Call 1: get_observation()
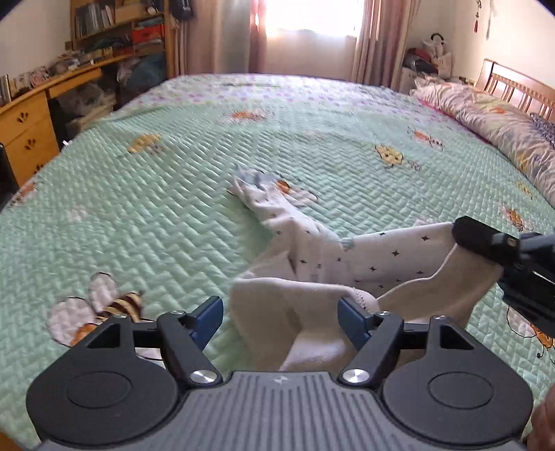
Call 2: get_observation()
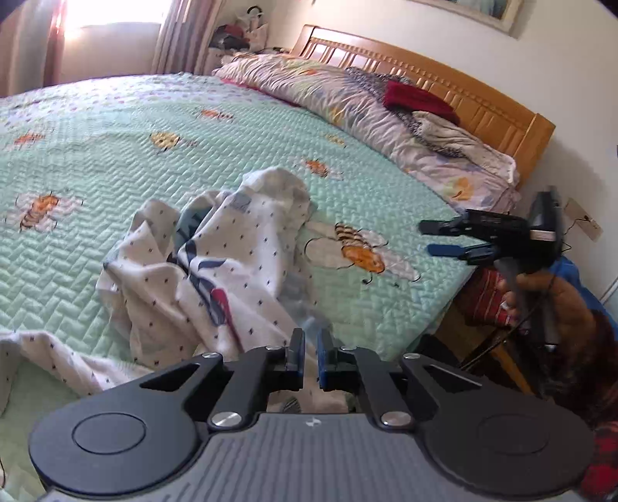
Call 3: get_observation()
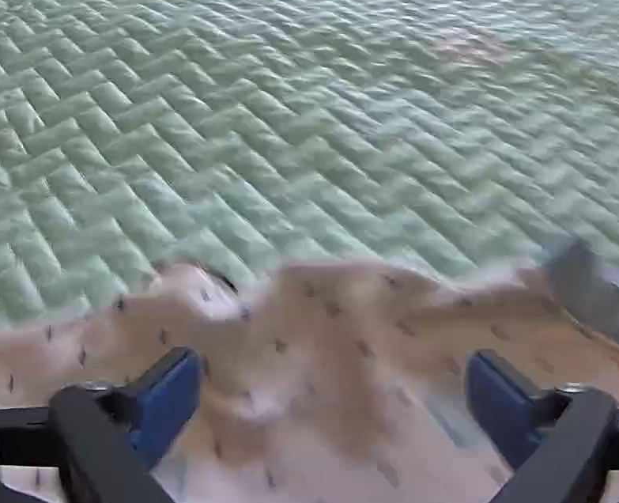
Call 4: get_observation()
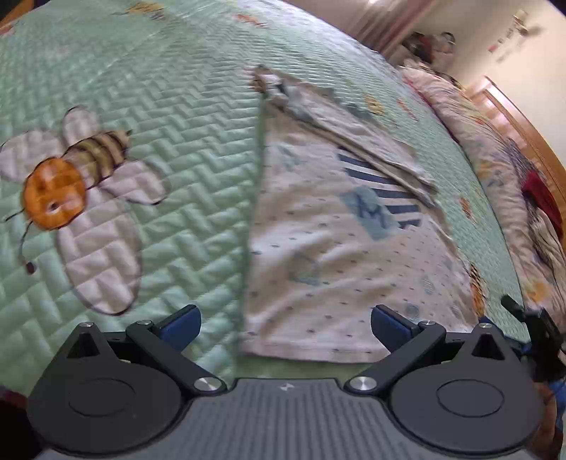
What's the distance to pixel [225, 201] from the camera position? About 204 mm
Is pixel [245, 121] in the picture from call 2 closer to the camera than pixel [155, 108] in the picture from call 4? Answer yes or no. No
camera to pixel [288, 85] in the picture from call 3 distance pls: About 311 mm
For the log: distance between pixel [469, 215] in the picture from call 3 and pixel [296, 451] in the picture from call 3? About 136 mm
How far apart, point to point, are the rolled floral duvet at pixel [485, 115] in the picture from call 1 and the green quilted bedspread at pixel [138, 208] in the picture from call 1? About 1428 mm
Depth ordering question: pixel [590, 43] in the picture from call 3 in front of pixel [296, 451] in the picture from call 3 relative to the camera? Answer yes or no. No
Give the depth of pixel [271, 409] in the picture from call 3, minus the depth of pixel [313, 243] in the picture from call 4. -39 mm
